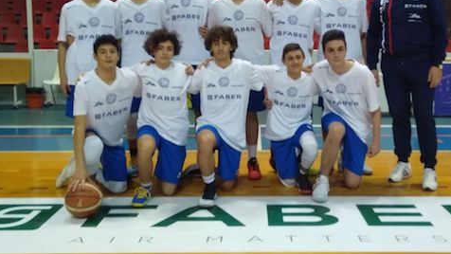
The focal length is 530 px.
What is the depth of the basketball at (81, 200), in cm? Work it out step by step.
Opposite edges: (64, 200), (102, 200)
True span ≈ 25.2 cm
Span in the image = 102 − 64 = 38 px
Depth = focal length × true span / span in the image = 530 × 25.2 / 38 = 351.5 cm
